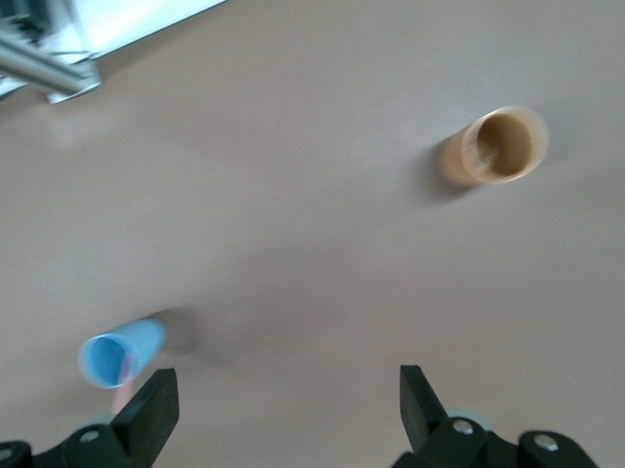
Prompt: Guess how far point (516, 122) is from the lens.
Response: 43.9 cm

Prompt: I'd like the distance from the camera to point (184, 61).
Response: 56.7 cm

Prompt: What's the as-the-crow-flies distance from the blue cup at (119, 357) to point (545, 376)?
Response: 65.7 cm

